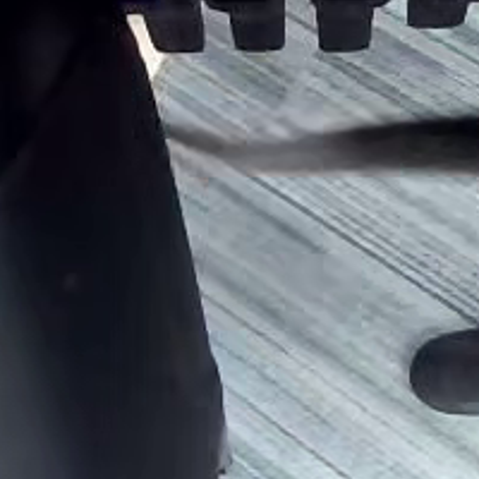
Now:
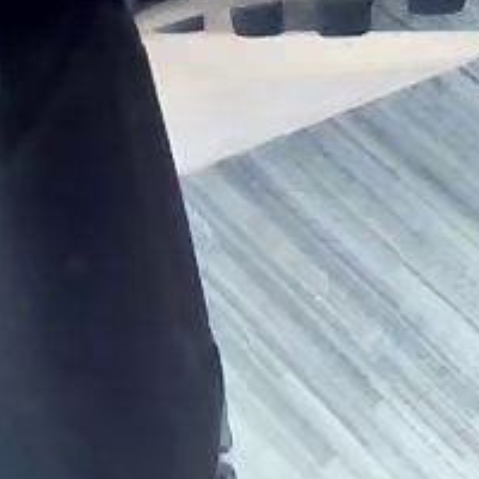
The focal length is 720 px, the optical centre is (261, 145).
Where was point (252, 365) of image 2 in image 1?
out of view
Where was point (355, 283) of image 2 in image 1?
[254, 478]
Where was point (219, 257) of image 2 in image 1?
hidden
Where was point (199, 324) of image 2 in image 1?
on the gripper
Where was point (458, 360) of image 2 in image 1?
out of view
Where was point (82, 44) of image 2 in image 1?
on the gripper
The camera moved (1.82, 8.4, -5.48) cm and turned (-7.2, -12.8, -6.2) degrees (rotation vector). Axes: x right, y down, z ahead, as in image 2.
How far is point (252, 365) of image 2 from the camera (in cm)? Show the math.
Same point in image 1: out of view, so can't triangulate
Estimated depth: about 81.7 cm
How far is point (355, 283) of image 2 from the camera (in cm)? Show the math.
Same point in image 1: (254, 478)
Lens distortion: small
Corrected for the turn = (254, 478) rotated by (7.2, 12.8, 6.2) degrees = (383, 384)
Parallax in y = 384 - 283 = 101 px
Pixels from centre = 384 - 145 = 239 px
Depth = (focal length * move down - pixels from centre * move ahead) / parallax = (720 * 8.4 - 239 * (-5.48)) / 101 = (6048 - (-1309.72)) / 101 = 7357.72 / 101 = 72.8 cm
